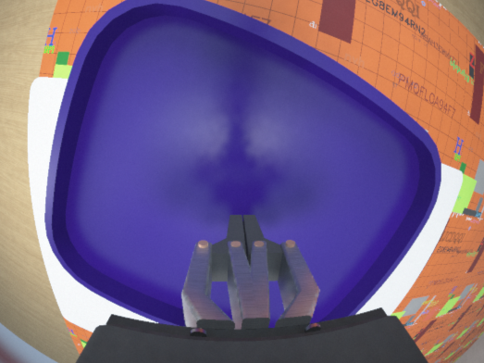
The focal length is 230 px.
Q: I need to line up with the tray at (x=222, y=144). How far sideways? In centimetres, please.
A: 1.3 centimetres left or so.
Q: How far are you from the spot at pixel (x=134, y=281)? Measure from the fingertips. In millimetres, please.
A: Looks like 110 millimetres.
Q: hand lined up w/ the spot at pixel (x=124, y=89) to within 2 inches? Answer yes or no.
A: No.
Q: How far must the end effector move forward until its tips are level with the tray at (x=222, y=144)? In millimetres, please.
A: Close to 6 millimetres.
